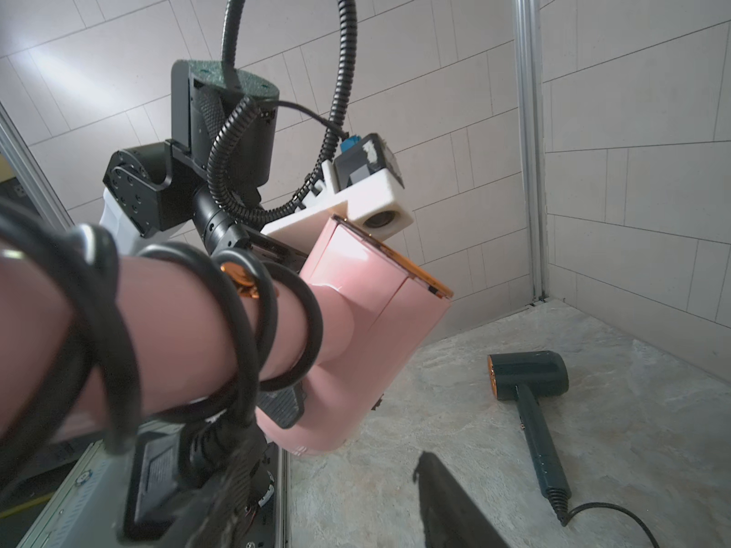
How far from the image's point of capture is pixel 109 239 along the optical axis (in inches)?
2.41

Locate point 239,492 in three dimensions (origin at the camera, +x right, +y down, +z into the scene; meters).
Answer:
(-0.036, 0.057, 0.080)

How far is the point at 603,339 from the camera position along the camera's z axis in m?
0.68

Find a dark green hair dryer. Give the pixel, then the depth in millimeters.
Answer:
(527, 375), 562 millimeters

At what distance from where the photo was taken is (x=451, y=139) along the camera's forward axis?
75.0 centimetres

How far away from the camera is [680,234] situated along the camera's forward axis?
1.847 feet

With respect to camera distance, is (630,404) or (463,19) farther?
(463,19)

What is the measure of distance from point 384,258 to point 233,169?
147mm

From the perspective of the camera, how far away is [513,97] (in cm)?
75.1

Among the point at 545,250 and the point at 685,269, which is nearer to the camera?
the point at 685,269

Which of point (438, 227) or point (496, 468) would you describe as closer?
point (496, 468)

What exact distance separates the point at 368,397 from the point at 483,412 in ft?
1.66

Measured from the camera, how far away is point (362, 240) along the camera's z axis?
0.15 metres

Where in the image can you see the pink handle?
[170,332]

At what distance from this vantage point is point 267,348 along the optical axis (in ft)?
0.30

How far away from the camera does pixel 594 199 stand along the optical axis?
685mm

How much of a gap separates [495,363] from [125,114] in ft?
2.80

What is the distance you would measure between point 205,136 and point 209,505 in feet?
0.74

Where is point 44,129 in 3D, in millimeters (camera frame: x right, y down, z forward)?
(-651, -273, 562)
